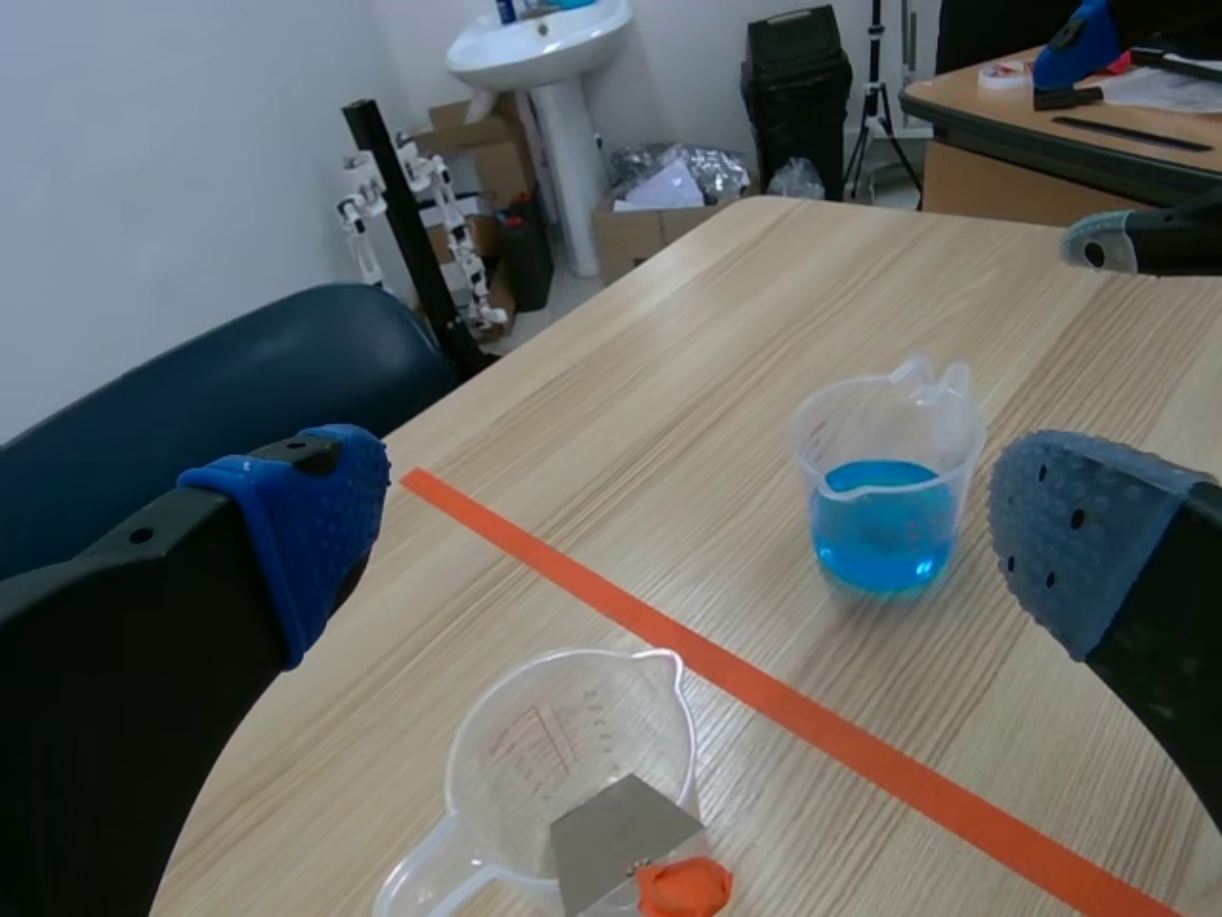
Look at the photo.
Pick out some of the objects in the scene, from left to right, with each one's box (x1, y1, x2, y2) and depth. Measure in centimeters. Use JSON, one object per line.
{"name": "dark blue chair", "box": [0, 285, 458, 581], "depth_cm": 70.6}
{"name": "clear plastic measuring cup", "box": [374, 650, 699, 917], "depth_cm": 32.4}
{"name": "orange tape strip", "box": [401, 470, 1176, 917], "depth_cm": 29.4}
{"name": "cardboard box", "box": [414, 94, 537, 208], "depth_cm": 240.2}
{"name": "cardboard box", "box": [420, 197, 502, 264], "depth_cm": 230.7}
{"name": "cardboard box", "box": [441, 262, 517, 344], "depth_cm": 230.4}
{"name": "white pedestal sink", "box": [447, 0, 632, 277], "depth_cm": 202.9}
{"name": "metal scraper", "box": [550, 776, 706, 917], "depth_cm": 25.2}
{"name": "cardboard box", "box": [594, 193, 729, 283], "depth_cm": 237.2}
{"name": "silver foil", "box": [611, 143, 750, 204], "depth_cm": 229.7}
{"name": "black trash bin", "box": [741, 6, 853, 201], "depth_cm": 215.1}
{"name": "clear plastic measuring cup", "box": [790, 357, 985, 592], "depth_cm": 42.9}
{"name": "black tripod", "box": [846, 0, 924, 197], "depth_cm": 235.1}
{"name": "white tape roll", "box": [980, 61, 1031, 92], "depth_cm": 97.8}

